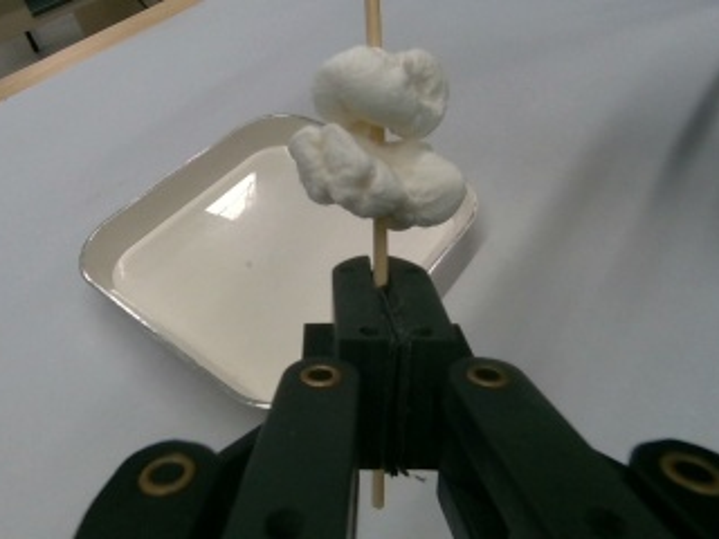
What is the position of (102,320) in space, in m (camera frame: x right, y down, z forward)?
(-0.120, 0.023, 0.218)

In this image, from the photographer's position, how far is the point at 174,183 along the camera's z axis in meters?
0.257

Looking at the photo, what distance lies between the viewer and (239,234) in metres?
0.247

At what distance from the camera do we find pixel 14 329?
0.714ft

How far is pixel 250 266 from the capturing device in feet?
0.764

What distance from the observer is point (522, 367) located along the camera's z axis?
7.65 inches

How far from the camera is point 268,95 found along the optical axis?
0.342 metres

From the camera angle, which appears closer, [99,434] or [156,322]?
[99,434]

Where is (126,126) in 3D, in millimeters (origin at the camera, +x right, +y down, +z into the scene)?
(-161, -99, 327)

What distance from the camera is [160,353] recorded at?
0.673ft

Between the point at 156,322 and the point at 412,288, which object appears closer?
the point at 412,288

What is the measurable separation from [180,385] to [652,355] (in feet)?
0.612

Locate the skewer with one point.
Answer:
(380, 252)

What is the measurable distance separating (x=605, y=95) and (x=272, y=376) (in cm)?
27.2

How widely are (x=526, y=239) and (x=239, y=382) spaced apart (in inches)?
5.86

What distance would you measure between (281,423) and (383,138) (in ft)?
0.223

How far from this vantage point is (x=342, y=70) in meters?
0.095
